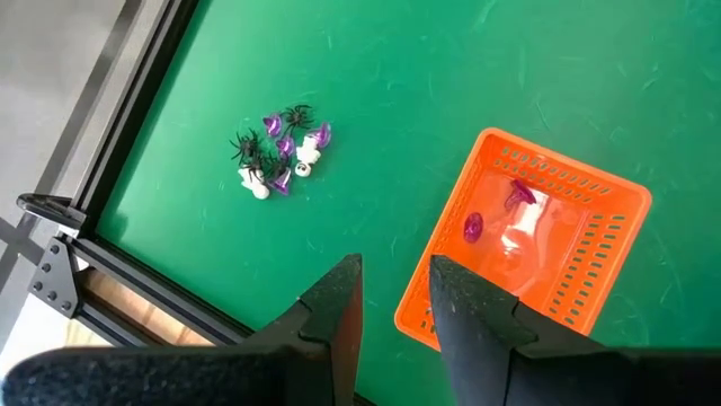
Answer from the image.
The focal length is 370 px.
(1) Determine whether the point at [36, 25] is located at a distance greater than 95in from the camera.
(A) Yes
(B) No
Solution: B
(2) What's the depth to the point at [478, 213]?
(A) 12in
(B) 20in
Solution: A
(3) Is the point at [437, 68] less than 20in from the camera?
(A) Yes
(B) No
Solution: A
